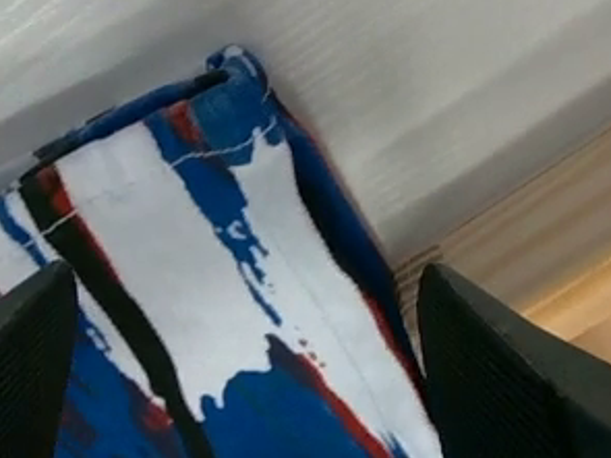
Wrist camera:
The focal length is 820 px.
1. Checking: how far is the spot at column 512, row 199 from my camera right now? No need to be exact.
approximately 223 millimetres
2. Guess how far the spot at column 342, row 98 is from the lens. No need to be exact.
approximately 218 millimetres
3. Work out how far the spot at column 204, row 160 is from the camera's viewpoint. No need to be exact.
approximately 196 millimetres
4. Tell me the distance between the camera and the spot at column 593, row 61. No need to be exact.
approximately 216 millimetres
